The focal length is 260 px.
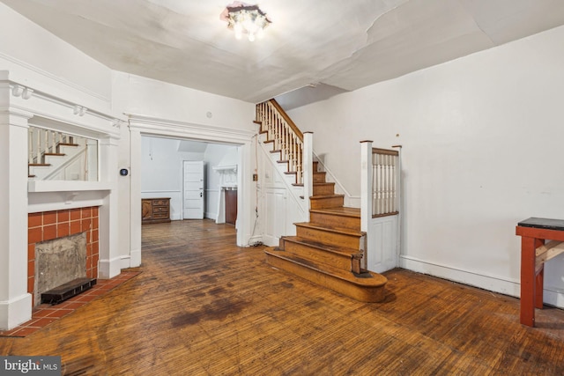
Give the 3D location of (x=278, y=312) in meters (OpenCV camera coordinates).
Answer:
(-0.03, 1.21, 2.56)

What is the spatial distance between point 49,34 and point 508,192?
5145 mm

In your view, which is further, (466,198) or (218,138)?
(218,138)

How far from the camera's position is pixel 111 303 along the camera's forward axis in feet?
8.97

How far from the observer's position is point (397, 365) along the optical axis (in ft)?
5.90

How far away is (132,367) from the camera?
69.7 inches

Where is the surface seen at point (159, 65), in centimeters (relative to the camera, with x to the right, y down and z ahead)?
(-161, -162, 348)

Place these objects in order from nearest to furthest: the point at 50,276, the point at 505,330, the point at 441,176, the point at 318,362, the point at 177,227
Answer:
the point at 318,362 → the point at 505,330 → the point at 50,276 → the point at 441,176 → the point at 177,227

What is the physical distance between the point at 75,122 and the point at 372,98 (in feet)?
13.0

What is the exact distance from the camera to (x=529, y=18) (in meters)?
2.45

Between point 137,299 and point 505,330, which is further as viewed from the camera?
point 137,299

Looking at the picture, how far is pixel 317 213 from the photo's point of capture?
4.04 meters

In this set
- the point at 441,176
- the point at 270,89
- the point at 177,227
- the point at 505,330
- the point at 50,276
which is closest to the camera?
the point at 505,330

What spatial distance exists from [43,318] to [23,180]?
4.15 ft

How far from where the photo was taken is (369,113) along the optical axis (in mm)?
4207

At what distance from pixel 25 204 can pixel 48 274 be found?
840mm

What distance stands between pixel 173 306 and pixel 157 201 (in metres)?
6.40

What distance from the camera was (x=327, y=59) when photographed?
3.28m

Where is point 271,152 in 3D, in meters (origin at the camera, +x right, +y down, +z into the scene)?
(-0.19, -0.66, 4.96)

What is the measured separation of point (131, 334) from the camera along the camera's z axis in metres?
2.18

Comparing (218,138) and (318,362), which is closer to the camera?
(318,362)

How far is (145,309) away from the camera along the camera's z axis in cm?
262

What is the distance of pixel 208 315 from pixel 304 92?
14.4 feet
